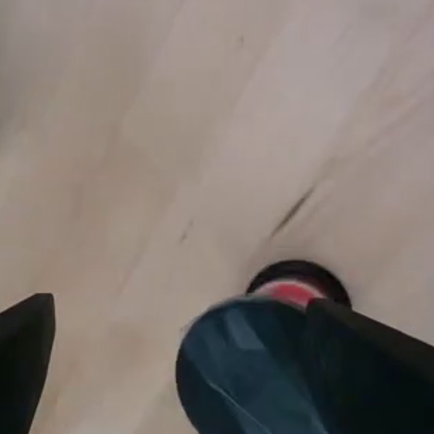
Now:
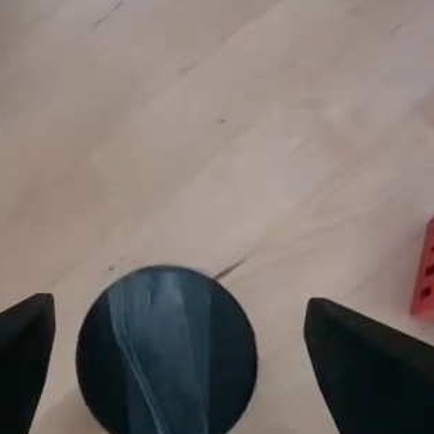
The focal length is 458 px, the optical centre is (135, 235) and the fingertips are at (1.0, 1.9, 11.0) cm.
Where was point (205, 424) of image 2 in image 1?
[324, 432]
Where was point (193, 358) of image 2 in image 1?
[281, 371]
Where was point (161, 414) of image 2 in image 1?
out of view
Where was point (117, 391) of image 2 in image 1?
[227, 419]
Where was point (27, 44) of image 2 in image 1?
[14, 28]
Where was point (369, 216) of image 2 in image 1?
out of view
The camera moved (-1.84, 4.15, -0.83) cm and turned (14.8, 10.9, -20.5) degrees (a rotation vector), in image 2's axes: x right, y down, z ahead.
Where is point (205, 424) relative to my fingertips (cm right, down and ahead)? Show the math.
Same point in image 1: (324, 432)
Lens distortion: small
Without the rotation = (324, 432) rotated by (-14.8, -10.9, 20.5) degrees = (142, 626)
Parallax in y = 626 - 424 = 202 px
Pixels from centre = 626 - 235 = 391 px
Depth = (focal length * move down - pixels from centre * move ahead) / parallax = (458 * 4.15 - 391 * (-0.83)) / 202 = (1900.7 - (-324.53)) / 202 = 2225.23 / 202 = 11.0 cm
Right of the camera = (x - centre x) * depth / focal length = (205 - 135) * 11.0 / 458 = 1.7 cm
Down from the camera = (y - centre y) * depth / focal length = (424 - 235) * 11.0 / 458 = 4.5 cm
From the fingertips = (right, down, depth) - fingertips = (1.7, 4.5, 11.0) - (1.0, 1.9, 11.0) = (0.7, 2.6, 0.0) cm
If I closed now, would that point be between the fingertips? no
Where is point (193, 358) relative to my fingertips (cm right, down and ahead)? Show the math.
Same point in image 1: (281, 371)
Lens distortion: small
Without the rotation = (281, 371) rotated by (-14.8, -10.9, 20.5) degrees = (120, 538)
Parallax in y = 538 - 358 = 180 px
Pixels from centre = 538 - 235 = 303 px
Depth = (focal length * move down - pixels from centre * move ahead) / parallax = (458 * 4.15 - 303 * (-0.83)) / 180 = (1900.7 - (-251.49)) / 180 = 2152.19 / 180 = 12.0 cm
Right of the camera = (x - centre x) * depth / focal length = (193 - 135) * 12.0 / 458 = 1.5 cm
Down from the camera = (y - centre y) * depth / focal length = (358 - 235) * 12.0 / 458 = 3.2 cm
From the fingertips = (right, down, depth) - fingertips = (1.5, 3.2, 12.0) - (1.0, 1.9, 11.0) = (0.5, 1.3, 1.0) cm
If I closed now, would that point be between the fingertips? maybe
